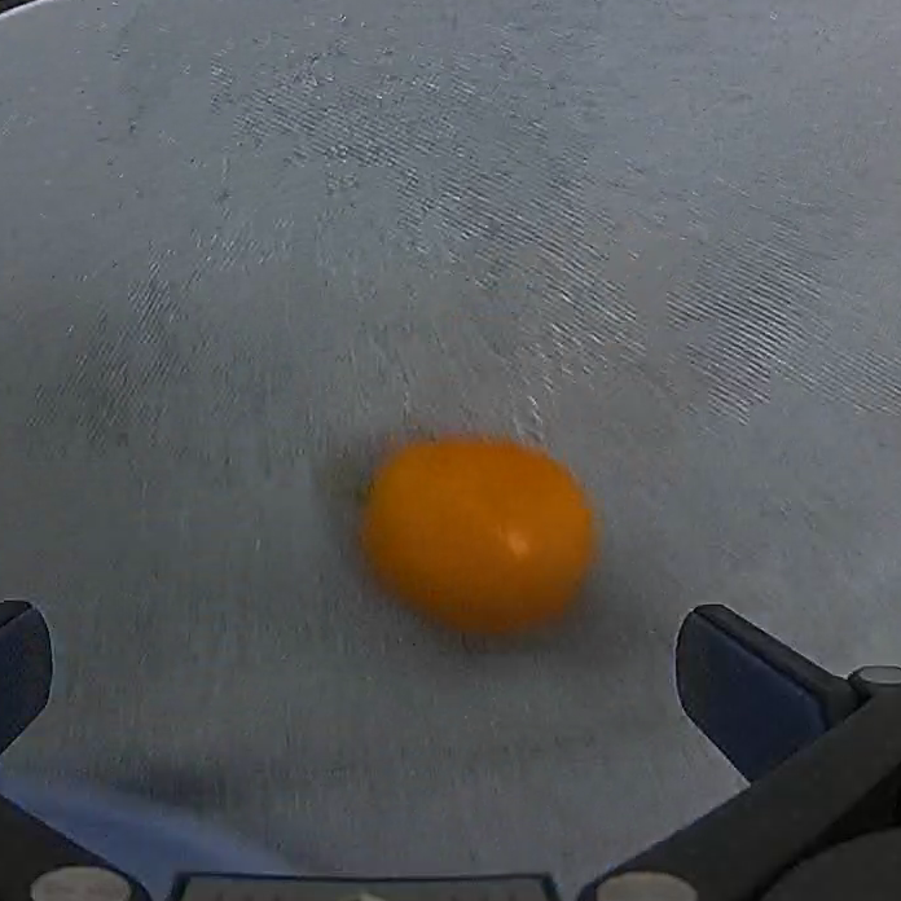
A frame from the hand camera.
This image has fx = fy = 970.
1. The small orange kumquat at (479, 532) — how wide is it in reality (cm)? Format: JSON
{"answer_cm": 4.0}
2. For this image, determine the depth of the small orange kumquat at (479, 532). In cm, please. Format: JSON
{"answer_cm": 15.0}
